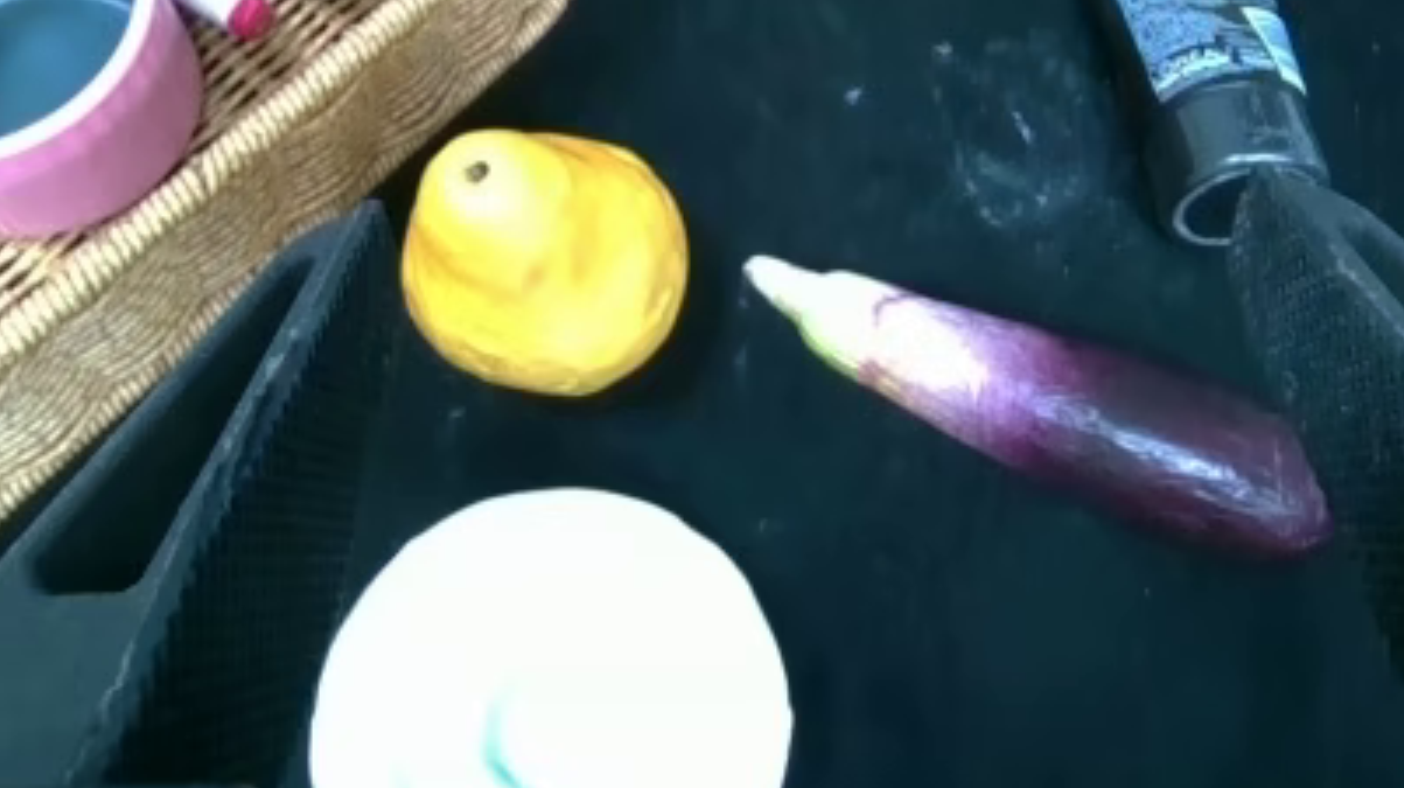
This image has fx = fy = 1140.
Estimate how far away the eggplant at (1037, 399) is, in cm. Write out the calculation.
Real span ≈ 3.8 cm
Endpoints: (1013, 468), (1060, 336)
Apparent span = √((1060 − 1013)² + (468 − 336)²) = 140 px
Depth = focal length × real span / apparent span = 1140 × 3.8 / 140 = 30.9 cm
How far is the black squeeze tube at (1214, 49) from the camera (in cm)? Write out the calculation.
Real span ≈ 5.2 cm
Endpoints: (1126, 80), (1282, 27)
Apparent span = √((1282 − 1126)² + (80 − 27)²) = 165 px
Depth = focal length × real span / apparent span = 1140 × 5.2 / 165 = 35.9 cm
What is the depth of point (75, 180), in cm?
27.4
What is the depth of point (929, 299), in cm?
31.4
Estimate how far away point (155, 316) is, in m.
0.276
